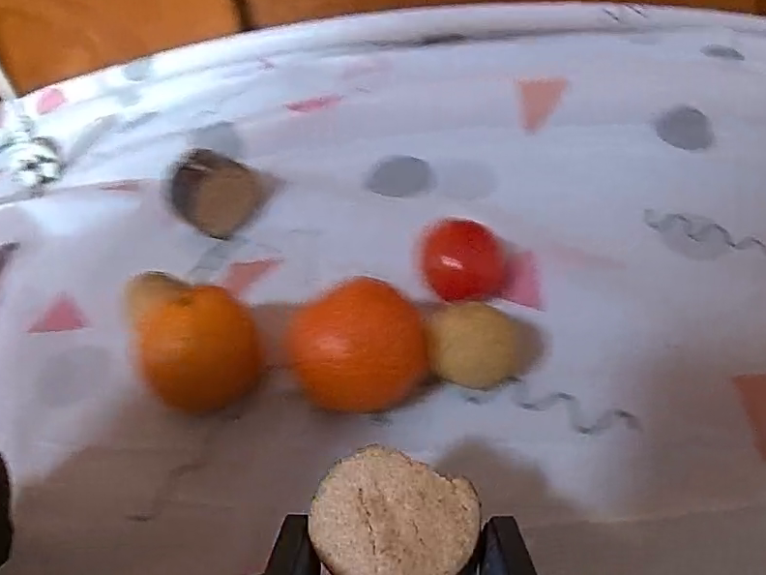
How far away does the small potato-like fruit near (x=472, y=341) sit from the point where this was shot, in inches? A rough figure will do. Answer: 6 inches
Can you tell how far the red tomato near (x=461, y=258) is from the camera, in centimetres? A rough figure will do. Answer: 19 centimetres
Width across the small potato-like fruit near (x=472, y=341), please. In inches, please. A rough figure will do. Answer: 1 inch
